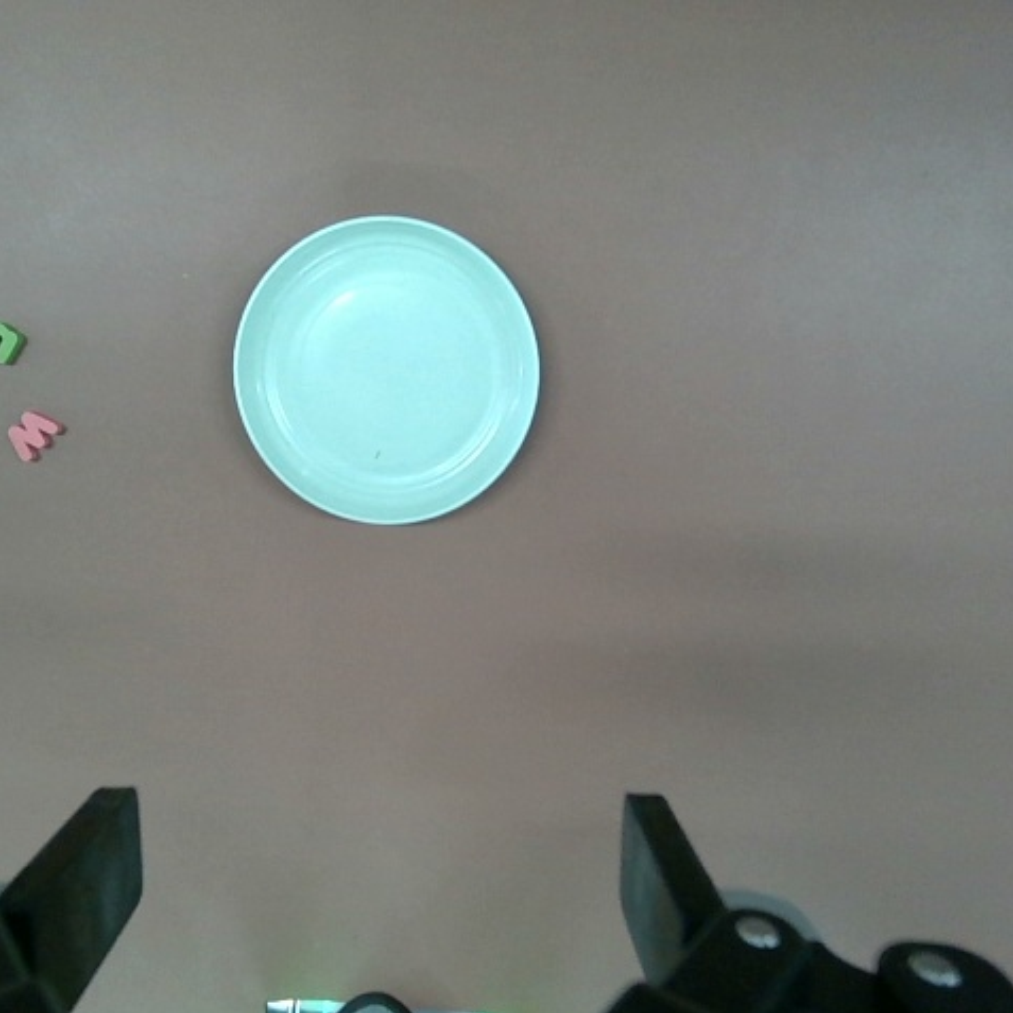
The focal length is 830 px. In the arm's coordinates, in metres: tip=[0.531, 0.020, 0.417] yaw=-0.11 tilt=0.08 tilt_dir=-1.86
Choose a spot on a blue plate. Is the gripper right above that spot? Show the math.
Blue plate: pixel (387, 370)
Spot straight below the gripper: (429, 485)
Offset right in the picture ≈ -0.027 m
Offset up in the picture ≈ 0.079 m
Picture right, in the arm's axes = (cos(yaw), sin(yaw)) = (cos(-0.11), sin(-0.11)) = (0.994, -0.110)
Picture up, in the arm's axes = (-sin(yaw), cos(yaw)) = (0.110, 0.994)
Move = offset right × picture right + offset up × picture up = -0.027 × (0.994, -0.110) + 0.079 × (0.110, 0.994) = (-0.018, 0.081) m
New position = tip + move = (0.531, 0.020) + (-0.018, 0.081) = (0.513, 0.101) m
Distance to move = √((-0.018)² + 0.081²) = 0.083 m
Lined up (within 0.02 m)? 0.083 ≥ 0.02, so no
